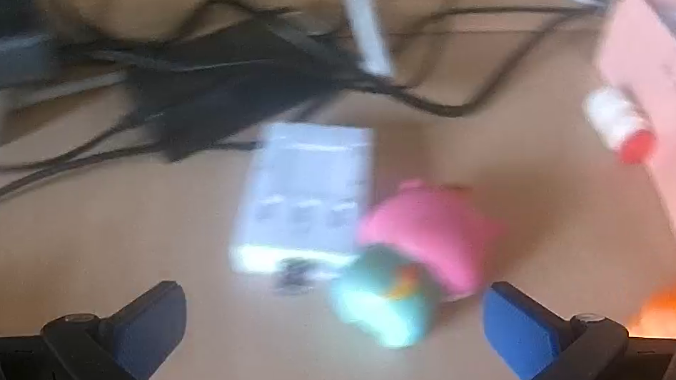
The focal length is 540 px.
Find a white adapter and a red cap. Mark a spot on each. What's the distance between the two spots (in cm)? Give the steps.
White adapter: pixel (306, 195), depth ≈ 19.7 cm
Red cap: pixel (637, 147), depth ≈ 24.4 cm
Offset across the image ≈ 16.5 cm
Depth offset = 24.4 - 19.7 = 4.7 cm
Straight-line distance = sqrt(offset across the image^2 + depth offset^2) = sqrt(16.5^2 + 4.7^2) = 17.2 cm
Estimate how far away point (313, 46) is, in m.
0.26
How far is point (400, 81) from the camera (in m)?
0.28
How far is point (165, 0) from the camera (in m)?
0.30
